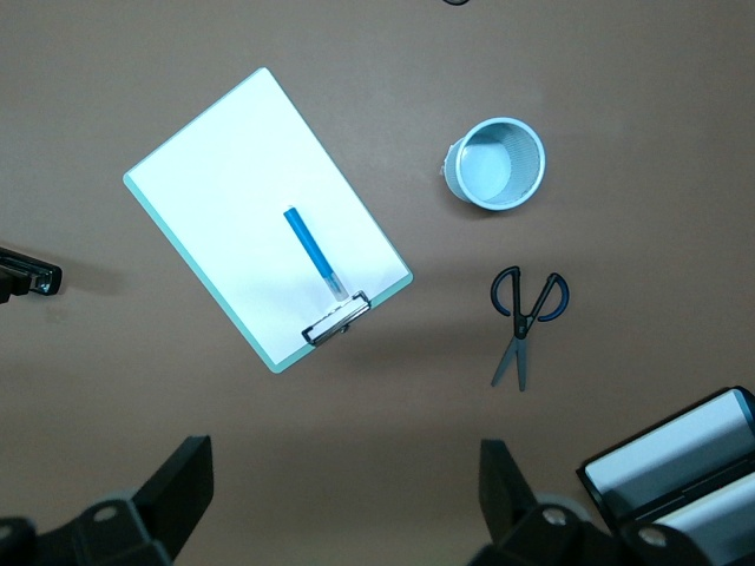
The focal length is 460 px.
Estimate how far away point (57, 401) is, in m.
0.61
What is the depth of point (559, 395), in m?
0.60
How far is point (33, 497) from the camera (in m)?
0.63
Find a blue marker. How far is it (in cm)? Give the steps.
Location: (297, 224)
Endpoints: (287, 209), (344, 300)
Span in the image = sqrt((344 - 287)^2 + (300 - 209)^2) = 107 px
True span: about 13.1 cm
Distance = focal length * true span / span in the image = 460 * 13.1 / 107 = 56.3 cm
